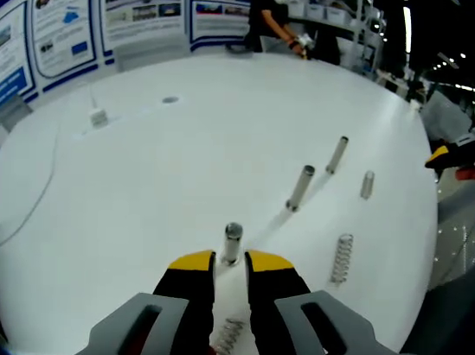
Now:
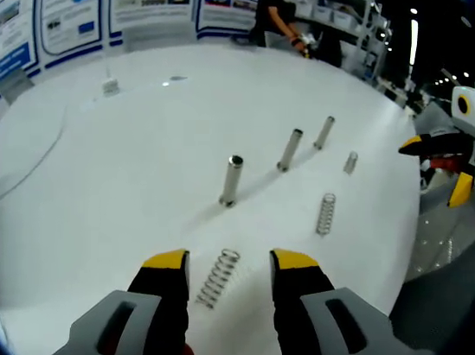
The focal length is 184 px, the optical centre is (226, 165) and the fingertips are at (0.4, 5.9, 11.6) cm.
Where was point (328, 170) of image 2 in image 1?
[343, 198]
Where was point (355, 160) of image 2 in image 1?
[371, 180]
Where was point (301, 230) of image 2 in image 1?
[316, 278]
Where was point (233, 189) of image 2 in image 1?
[234, 252]
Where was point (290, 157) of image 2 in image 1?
[300, 197]
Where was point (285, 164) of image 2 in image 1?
[295, 204]
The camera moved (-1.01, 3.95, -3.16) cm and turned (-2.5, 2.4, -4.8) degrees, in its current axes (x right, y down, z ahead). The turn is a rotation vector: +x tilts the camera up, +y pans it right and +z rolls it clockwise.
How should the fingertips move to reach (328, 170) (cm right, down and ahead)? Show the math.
Match in image 1: (343, 198)
Lens distortion: too large to triangulate
Estimated depth ≈ 23.8 cm
Right of the camera ≈ 14.8 cm
Down from the camera ≈ 0.7 cm
Offset = (right, down, depth) - fingertips = (14.8, 0.7, 23.8) - (0.4, 5.9, 11.6) = (14.4, -5.2, 12.2) cm
Would closing now pinch that exact spot? no
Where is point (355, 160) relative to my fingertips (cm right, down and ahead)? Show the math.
Match in image 1: (371, 180)
Lens distortion: too large to triangulate
Estimated depth ≈ 24.8 cm
Right of the camera ≈ 21.1 cm
Down from the camera ≈ -0.9 cm
Offset = (right, down, depth) - fingertips = (21.1, -0.9, 24.8) - (0.4, 5.9, 11.6) = (20.7, -6.8, 13.2) cm
Would closing now pinch that exact spot? no
